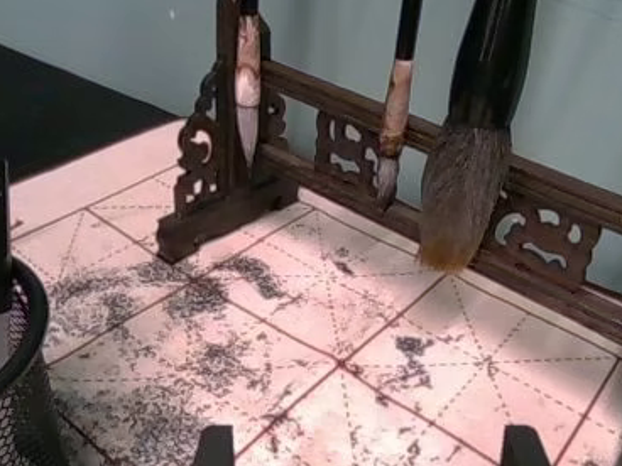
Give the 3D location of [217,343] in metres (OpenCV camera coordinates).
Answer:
(-0.044, 0.052, 0.316)

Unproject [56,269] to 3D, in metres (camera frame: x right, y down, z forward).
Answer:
(-0.134, 0.019, 0.357)

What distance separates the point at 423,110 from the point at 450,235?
15.2 cm

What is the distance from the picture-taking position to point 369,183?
0.316 meters

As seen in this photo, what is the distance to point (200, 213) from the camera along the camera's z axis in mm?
368

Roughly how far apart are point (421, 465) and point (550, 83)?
213 millimetres

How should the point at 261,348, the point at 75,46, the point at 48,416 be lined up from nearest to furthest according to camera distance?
the point at 48,416 < the point at 261,348 < the point at 75,46

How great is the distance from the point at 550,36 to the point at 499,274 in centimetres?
14.2

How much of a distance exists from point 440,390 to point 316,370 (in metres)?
0.057

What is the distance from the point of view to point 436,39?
377 mm

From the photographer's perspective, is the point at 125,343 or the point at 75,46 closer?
the point at 125,343

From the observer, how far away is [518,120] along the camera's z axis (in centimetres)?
37.0

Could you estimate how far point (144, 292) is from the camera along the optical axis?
0.345m

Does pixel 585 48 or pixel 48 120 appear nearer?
pixel 585 48

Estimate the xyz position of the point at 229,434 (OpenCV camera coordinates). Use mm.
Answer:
(-20, 49, 160)

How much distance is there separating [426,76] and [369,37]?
44mm

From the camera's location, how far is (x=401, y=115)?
27.9 cm

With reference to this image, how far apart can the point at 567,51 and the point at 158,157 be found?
270mm

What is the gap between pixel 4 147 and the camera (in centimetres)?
45.8

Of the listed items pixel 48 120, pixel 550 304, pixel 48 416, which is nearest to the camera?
pixel 48 416

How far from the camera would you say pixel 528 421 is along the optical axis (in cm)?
28.3

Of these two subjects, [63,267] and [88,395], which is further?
[63,267]

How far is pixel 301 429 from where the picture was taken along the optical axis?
27.6 centimetres
